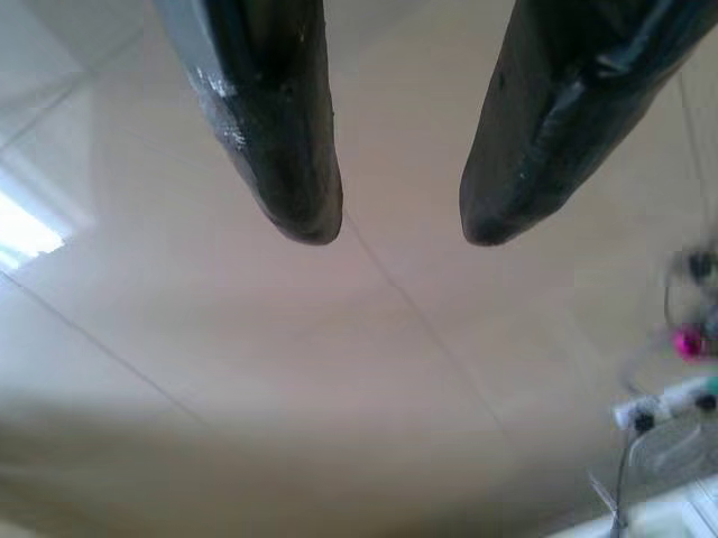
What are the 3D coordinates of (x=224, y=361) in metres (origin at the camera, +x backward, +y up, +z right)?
(-0.949, -0.182, -0.289)

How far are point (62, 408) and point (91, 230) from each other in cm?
44.7

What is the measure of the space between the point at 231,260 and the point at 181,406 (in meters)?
0.402

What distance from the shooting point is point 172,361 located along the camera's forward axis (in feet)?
3.084

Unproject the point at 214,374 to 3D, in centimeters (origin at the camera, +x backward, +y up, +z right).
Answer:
(-96.7, -21.5, -31.6)

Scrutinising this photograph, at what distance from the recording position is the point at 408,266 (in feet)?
2.876

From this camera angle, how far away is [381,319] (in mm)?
933

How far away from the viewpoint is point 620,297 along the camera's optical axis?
94.7 cm

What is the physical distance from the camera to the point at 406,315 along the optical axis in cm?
93.4

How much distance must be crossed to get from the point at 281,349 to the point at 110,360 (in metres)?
0.360

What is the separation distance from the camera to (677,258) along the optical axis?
0.924 m

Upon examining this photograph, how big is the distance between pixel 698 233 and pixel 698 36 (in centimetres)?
103.9

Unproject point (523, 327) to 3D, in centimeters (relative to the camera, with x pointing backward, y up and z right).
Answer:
(-96.8, -11.2, 35.6)

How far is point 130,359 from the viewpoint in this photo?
36.70 inches

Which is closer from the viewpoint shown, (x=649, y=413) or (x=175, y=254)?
(x=175, y=254)

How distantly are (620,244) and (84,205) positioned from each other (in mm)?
1047

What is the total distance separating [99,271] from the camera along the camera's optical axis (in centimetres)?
85.1

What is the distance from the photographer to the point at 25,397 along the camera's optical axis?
0.964m

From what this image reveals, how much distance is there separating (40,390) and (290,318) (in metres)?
0.578
